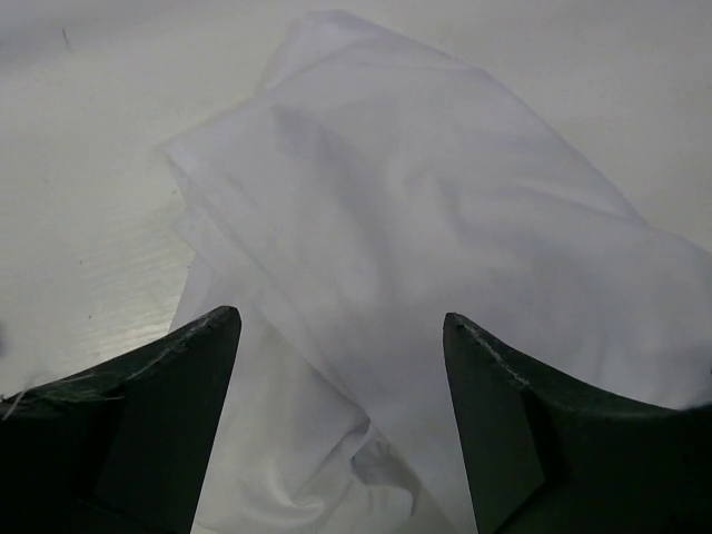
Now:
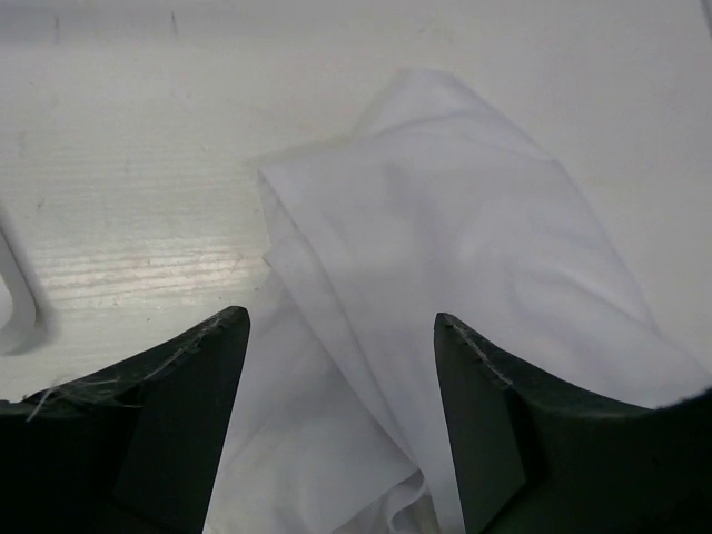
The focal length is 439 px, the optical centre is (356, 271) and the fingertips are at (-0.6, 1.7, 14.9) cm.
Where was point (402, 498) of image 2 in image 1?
[354, 444]
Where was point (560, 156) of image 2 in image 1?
[479, 63]
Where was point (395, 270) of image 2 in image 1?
[318, 220]
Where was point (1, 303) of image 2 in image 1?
out of view
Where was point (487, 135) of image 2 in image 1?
[392, 59]
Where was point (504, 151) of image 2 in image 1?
[414, 72]
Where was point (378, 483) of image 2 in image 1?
[330, 435]
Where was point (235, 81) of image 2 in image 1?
[131, 76]
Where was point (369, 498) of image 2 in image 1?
[325, 453]
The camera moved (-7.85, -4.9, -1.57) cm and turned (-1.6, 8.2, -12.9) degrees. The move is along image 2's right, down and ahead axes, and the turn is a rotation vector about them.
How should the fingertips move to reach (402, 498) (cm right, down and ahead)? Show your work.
Match in image 1: (354, 444)
Lens distortion: small
Without the rotation = (354, 444) rotated by (1.6, -8.2, 12.9) degrees = (254, 421)
Parallax in x = 254 − 402 = -148 px
Pixels from centre = 254 − 356 = -102 px
Depth = (focal length × move right − pixels from centre × move ahead) ÷ parallax = (439 × (-7.85) − (-102) × (-1.57)) ÷ (-148) = (-3446.15 − 160.14) ÷ (-148) = -3606.29 ÷ (-148) = 24.4 cm
Right of the camera ≈ 2.6 cm
Down from the camera ≈ 12.8 cm
From the fingertips = (right, down, depth) − fingertips = (2.6, 12.8, 24.4) − (-0.6, 1.7, 14.9) = (3.2, 11.1, 9.5) cm
Between the fingers? no
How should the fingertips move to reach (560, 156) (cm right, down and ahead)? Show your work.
Match in image 1: (479, 63)
Lens distortion: small
Without the rotation = (479, 63) rotated by (1.6, -8.2, 12.9) degrees = (458, 81)
Parallax in x = 458 − 560 = -102 px
Pixels from centre = 458 − 356 = 102 px
Depth = (focal length × move right − pixels from centre × move ahead) ÷ parallax = (439 × (-7.85) − 102 × (-1.57)) ÷ (-102) = (-3446.15 − (-160.14)) ÷ (-102) = -3286.01 ÷ (-102) = 32.2 cm
Right of the camera ≈ 15.2 cm
Down from the camera ≈ -8.5 cm
From the fingertips = (right, down, depth) − fingertips = (15.2, -8.5, 32.2) − (-0.6, 1.7, 14.9) = (15.8, -10.2, 17.3) cm
Between the fingers? no
